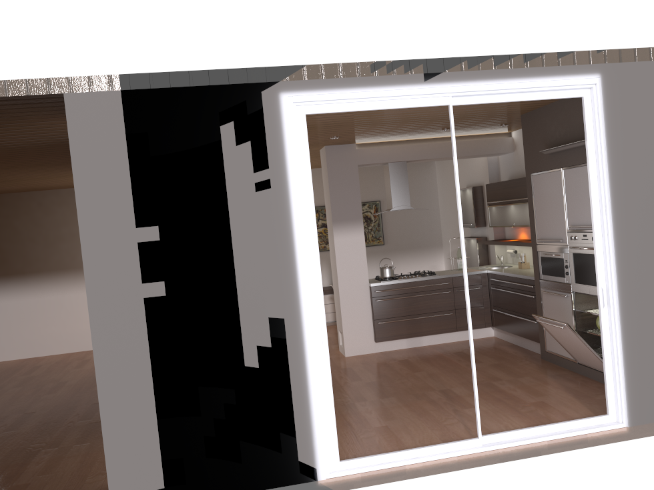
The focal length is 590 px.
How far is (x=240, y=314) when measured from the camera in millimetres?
3905

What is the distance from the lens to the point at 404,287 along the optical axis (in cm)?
760

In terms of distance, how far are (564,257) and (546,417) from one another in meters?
1.81

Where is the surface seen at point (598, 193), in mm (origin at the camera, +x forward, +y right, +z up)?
(4392, 2016, 382)

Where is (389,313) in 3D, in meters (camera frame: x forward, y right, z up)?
(7.58, 0.80, -0.88)

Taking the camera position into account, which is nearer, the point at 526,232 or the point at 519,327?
the point at 519,327

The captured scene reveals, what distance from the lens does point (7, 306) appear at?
960 cm

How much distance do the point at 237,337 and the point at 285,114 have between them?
151cm

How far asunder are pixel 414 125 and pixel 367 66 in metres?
2.51

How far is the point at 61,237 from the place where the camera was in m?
9.72

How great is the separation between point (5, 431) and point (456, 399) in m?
4.38

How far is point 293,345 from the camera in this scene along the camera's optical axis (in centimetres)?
397

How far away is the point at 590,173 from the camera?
4376 millimetres

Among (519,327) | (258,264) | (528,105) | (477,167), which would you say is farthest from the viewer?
(477,167)

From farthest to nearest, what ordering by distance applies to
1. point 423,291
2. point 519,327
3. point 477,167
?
1. point 477,167
2. point 423,291
3. point 519,327

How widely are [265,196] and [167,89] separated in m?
0.93

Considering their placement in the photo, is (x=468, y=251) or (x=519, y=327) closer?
(x=519, y=327)

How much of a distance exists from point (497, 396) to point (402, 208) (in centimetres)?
302

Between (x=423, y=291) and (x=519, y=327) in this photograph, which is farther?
(x=423, y=291)

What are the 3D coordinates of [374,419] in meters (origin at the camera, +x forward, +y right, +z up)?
(5.12, 0.41, -1.51)

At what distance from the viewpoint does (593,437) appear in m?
4.37

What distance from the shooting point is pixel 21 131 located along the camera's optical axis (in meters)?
4.74

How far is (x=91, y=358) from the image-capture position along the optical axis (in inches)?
360
